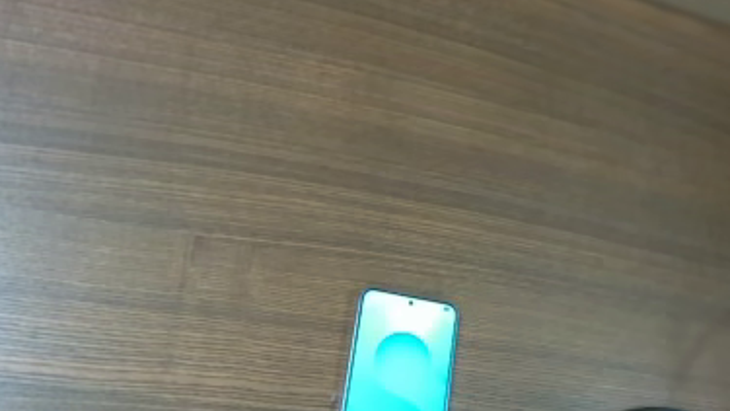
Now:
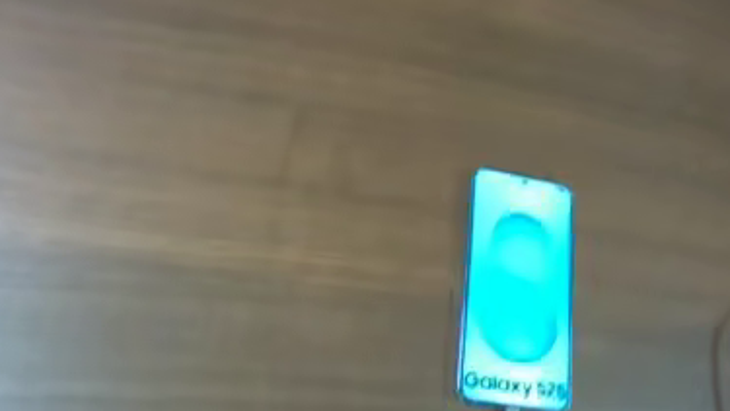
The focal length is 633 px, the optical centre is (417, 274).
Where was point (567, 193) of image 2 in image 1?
[452, 312]
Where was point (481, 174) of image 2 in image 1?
[370, 294]
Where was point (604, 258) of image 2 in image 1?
[485, 370]
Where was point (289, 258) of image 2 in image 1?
[178, 378]
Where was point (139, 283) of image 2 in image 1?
[35, 406]
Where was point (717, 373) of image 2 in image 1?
out of view
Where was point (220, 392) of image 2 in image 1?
out of view
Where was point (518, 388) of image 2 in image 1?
out of view
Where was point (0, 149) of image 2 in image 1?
out of view
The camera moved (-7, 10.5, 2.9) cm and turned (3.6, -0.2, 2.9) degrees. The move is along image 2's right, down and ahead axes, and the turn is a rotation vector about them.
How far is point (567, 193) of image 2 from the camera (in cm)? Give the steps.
Same point in image 1: (452, 312)
Lens distortion: small
Corrected for the turn = (452, 312) rotated by (-3.6, 0.2, -2.9) degrees = (457, 350)
Shift in y = 350 − 193 = 157 px
Pixels from centre = 350 − 274 = 76 px
Depth = (focal length × move down − pixels from centre × move ahead) / shift = (633 × 10.5 − 76 × 2.9) / 157 = (6646.5 − 220.4) / 157 = 6426.1 / 157 = 40.9 cm
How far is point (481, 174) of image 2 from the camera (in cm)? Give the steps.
Same point in image 1: (370, 294)
Lens distortion: small
Corrected for the turn = (370, 294) rotated by (-3.6, 0.2, -2.9) degrees = (374, 336)
Shift in y = 336 − 174 = 162 px
Pixels from centre = 336 − 274 = 62 px
Depth = (focal length × move down − pixels from centre × move ahead) / shift = (633 × 10.5 − 62 × 2.9) / 162 = (6646.5 − 179.8) / 162 = 6466.7 / 162 = 39.9 cm
